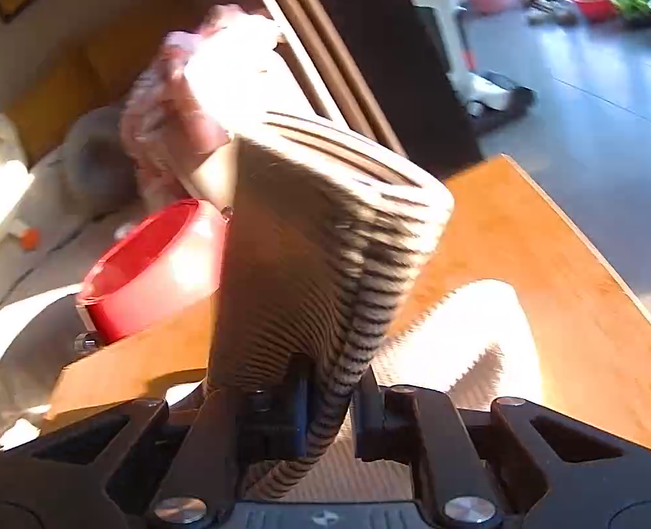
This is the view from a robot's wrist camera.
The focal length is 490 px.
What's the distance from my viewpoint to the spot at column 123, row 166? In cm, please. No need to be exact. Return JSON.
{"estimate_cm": 133}
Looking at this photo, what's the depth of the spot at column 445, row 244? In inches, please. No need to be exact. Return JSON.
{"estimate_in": 14}
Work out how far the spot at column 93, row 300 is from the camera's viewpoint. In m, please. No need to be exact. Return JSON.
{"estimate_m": 0.59}
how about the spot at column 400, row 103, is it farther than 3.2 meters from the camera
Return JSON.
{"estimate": false}
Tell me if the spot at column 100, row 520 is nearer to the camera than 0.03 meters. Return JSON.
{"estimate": false}
